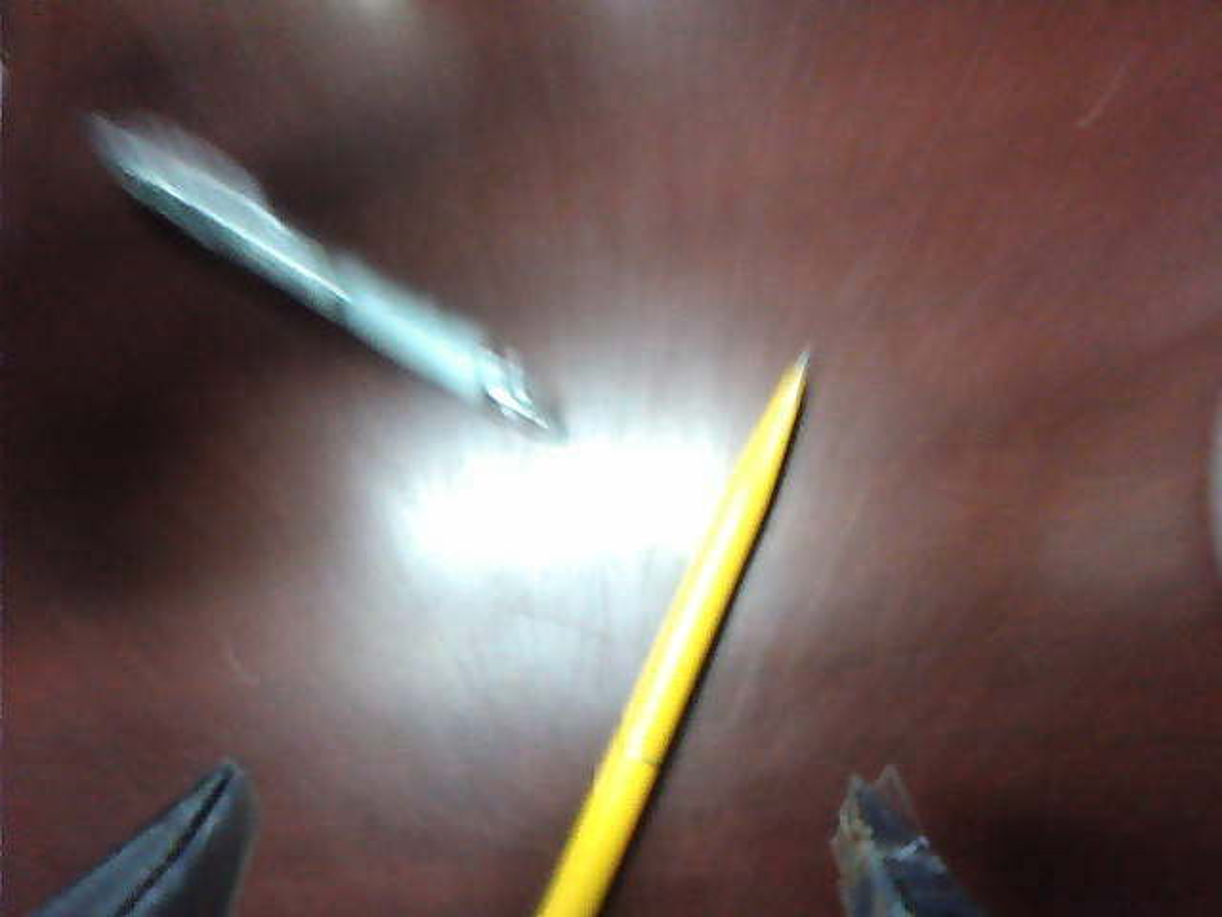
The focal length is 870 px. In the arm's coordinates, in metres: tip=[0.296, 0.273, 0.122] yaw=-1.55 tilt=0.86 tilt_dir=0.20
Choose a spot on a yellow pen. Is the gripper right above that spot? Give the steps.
Yellow pen: at (688, 631)
Spot straight below the gripper: (648, 763)
Offset right in the picture ≈ 0.007 m
Offset up in the picture ≈ 0.024 m
Picture right, in the arm's axes = (cos(yaw), sin(yaw)) = (cos(-1.55), sin(-1.55)) = (0.021, -1.000)
Picture up, in the arm's axes = (-sin(yaw), cos(yaw)) = (1.000, 0.021)
Move = offset right · picture right + offset up · picture up = 0.007 · (0.021, -1.000) + 0.024 · (1.000, 0.021) = (0.024, -0.006) m
Target = tip + move = (0.296, 0.273) + (0.024, -0.006) = (0.320, 0.267) m
Length of the move = √(0.024² + (-0.006)²) = 0.025 m
Lined up (within 0.02 m)? 0.025 ≥ 0.02, so no
